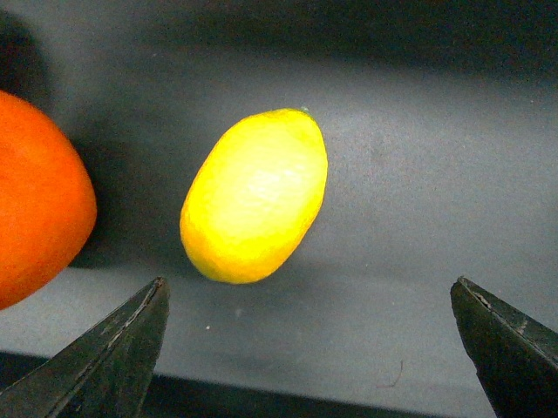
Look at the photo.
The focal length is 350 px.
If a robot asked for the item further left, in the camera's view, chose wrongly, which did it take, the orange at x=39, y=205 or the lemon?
the lemon

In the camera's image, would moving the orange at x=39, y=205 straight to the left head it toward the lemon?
no

